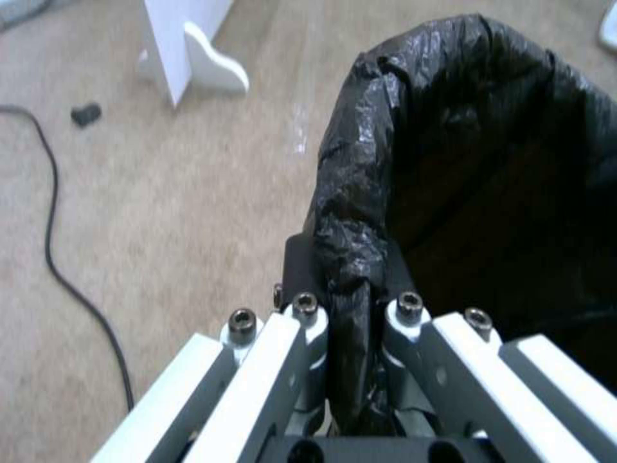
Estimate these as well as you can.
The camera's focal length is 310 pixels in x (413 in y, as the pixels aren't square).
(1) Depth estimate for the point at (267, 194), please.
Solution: Approximately 59.4 cm.
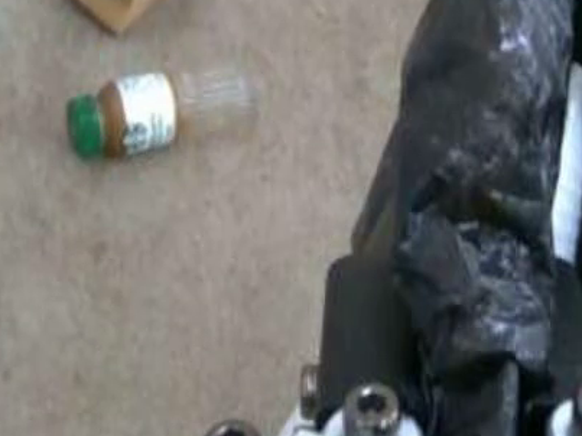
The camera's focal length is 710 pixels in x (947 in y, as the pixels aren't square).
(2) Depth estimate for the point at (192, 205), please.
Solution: Approximately 68.0 cm.
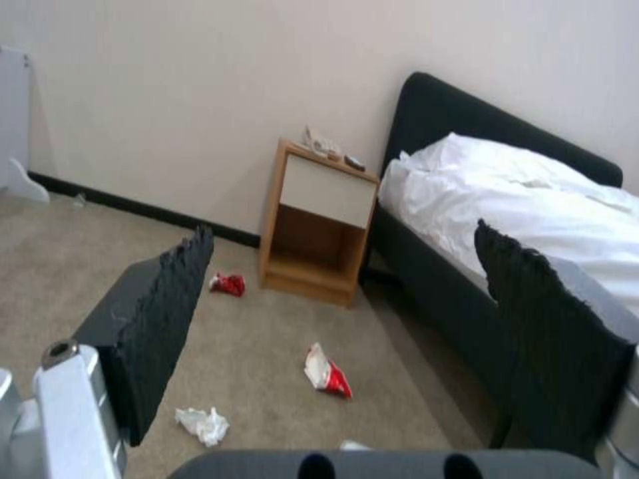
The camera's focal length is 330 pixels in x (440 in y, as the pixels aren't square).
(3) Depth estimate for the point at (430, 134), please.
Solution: Approximately 158.6 cm.
